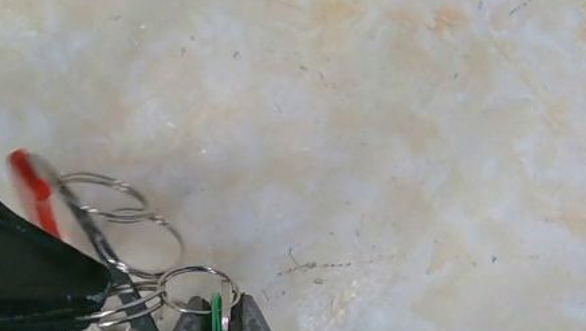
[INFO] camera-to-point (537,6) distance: 26.1 cm
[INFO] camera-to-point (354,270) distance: 25.6 cm
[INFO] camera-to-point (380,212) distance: 25.6 cm
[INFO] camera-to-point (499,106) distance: 26.0 cm
